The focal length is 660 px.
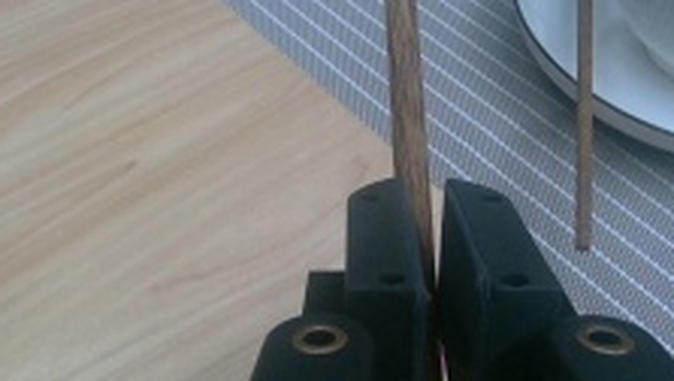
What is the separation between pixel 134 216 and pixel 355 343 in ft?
0.671

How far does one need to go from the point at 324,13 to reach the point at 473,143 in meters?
0.108

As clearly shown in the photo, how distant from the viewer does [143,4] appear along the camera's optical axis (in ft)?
1.113

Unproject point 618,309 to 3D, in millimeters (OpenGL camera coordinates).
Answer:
(102, -43, -232)

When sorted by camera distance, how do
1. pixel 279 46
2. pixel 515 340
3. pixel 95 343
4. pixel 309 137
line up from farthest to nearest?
pixel 279 46 > pixel 309 137 > pixel 95 343 > pixel 515 340

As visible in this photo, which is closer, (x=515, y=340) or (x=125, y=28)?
(x=515, y=340)

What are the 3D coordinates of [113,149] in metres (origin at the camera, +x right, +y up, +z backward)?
(-0.093, 0.017, -0.280)

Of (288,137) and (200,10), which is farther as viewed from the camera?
(200,10)

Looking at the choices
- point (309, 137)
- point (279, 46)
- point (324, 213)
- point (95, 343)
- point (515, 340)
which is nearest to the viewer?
point (515, 340)

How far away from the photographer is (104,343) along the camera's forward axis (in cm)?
22.6

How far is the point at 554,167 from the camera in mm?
273

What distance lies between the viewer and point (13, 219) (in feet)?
0.847

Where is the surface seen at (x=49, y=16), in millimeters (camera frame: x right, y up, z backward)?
(-142, 86, -334)

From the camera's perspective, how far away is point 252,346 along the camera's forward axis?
22.5cm

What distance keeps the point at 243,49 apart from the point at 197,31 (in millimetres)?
27

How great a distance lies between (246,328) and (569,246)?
0.126m

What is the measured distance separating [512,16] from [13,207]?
0.247m

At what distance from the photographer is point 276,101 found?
11.70 inches

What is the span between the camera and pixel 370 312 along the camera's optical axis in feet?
0.254

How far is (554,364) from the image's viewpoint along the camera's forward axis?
0.069 meters

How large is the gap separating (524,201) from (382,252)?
0.628 ft

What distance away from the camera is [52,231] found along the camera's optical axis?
0.836 ft
